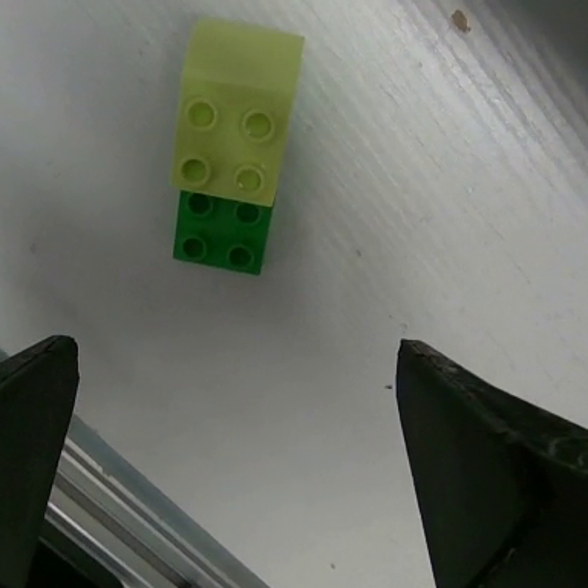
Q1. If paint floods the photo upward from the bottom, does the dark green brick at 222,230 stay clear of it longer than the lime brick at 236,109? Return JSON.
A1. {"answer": "no"}

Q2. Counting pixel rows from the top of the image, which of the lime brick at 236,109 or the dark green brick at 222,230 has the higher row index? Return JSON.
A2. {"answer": "the dark green brick"}

